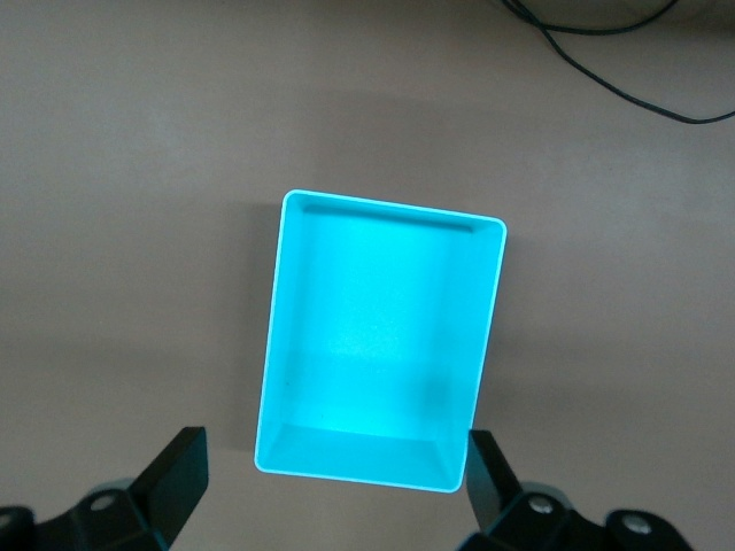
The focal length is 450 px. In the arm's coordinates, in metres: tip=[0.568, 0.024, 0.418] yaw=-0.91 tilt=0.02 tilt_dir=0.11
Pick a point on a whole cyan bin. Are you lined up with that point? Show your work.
Whole cyan bin: pixel (386, 286)
Spot straight below the gripper: (355, 291)
Error right in the image ≈ 0.040 m
Error up in the image ≈ 0.007 m
Image right, in the arm's axes = (cos(yaw), sin(yaw)) = (cos(-0.91), sin(-0.91)) = (0.614, -0.790)
Image up, in the arm's axes = (-sin(yaw), cos(yaw)) = (0.790, 0.614)
Move = error right × image right + error up × image up = 0.040 × (0.614, -0.790) + 0.007 × (0.790, 0.614) = (0.030, -0.027) m
New position = tip + move = (0.568, 0.024) + (0.030, -0.027) = (0.598, -0.003) m
Distance to move = √(0.030² + (-0.027)²) = 0.040 m
Lined up (within 0.02 m)? 0.040 ≥ 0.02, so no
